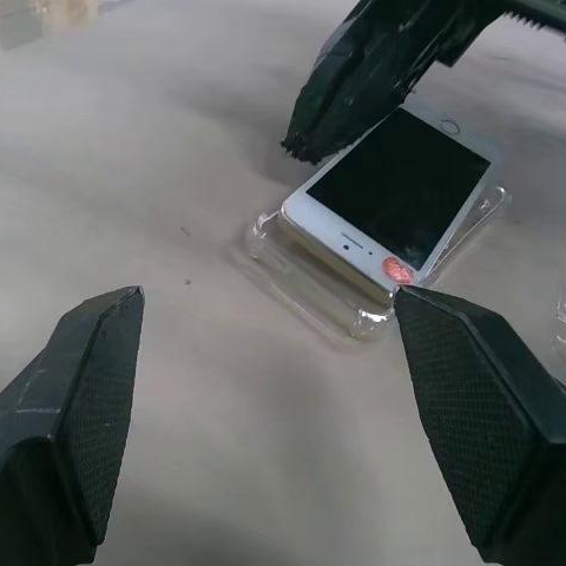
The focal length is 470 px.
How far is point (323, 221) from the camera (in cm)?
15.9
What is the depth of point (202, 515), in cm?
9.9
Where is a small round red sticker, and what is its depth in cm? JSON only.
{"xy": [401, 274], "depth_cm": 15.2}
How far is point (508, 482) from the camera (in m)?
0.061
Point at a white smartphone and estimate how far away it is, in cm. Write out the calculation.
Position in the image: (380, 211)
Endpoints: (341, 152), (451, 236)
Size in the image = sqrt((451 - 341)^2 + (236 - 152)^2) = 138 px
Actual size ≈ 5.1 cm
Depth = focal length * actual size / size in the image = 470 * 5.1 / 138 = 17.4 cm
